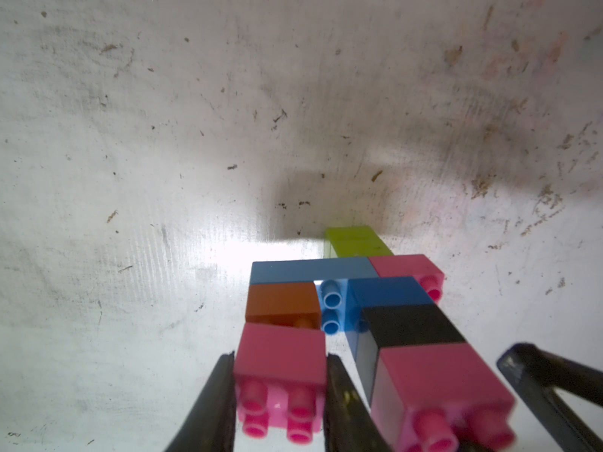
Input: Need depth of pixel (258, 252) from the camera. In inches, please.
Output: 6.9
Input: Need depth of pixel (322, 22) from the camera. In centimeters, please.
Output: 13.2
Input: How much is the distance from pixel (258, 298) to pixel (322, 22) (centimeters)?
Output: 13.5
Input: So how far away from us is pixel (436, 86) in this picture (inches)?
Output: 5.9
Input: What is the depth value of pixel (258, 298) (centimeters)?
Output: 11.4
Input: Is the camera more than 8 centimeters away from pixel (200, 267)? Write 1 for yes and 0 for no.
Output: 1
